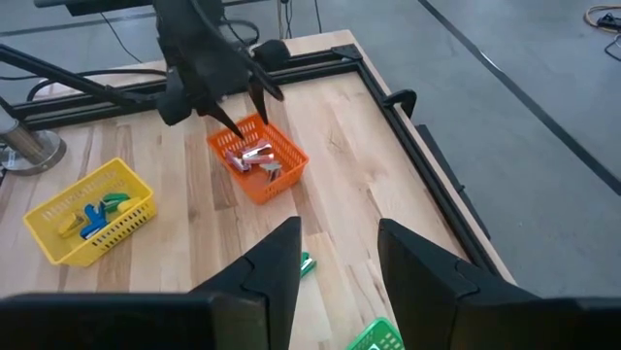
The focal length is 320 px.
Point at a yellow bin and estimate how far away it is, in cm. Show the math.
Location: (119, 183)
Opposite edges: (73, 184), (114, 246)
Size in pixels = √((114 - 73)² + (246 - 184)²) = 74 px
Physical size ≈ 12.0 cm
Depth = focal length · physical size / size in pixels = 320 · 12.0 / 74 = 51.9 cm
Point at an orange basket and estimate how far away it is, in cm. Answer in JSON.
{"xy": [262, 190], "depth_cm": 48.5}
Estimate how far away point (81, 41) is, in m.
2.377
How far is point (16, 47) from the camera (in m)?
2.337
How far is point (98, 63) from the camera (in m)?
2.196
